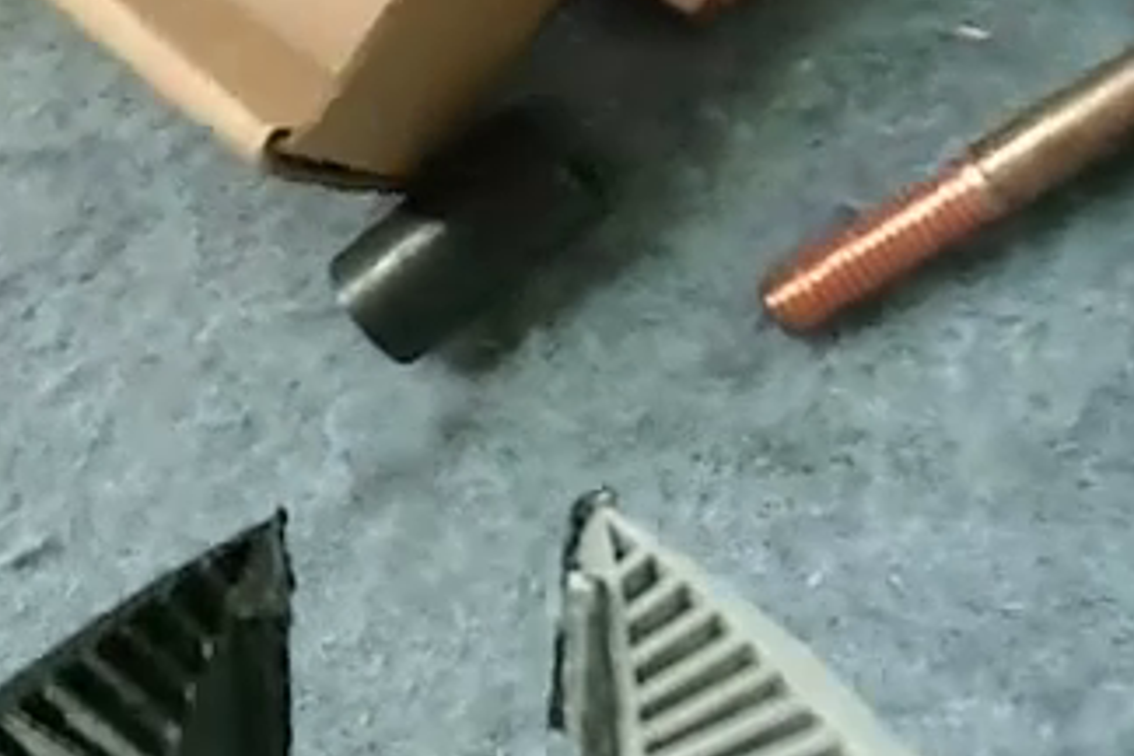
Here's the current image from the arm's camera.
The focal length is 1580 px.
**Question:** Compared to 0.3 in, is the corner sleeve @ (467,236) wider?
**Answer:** Yes

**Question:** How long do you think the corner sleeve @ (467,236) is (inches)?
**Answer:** 1.4 in or so.

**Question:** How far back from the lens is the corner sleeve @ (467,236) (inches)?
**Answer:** Around 7.9 in.

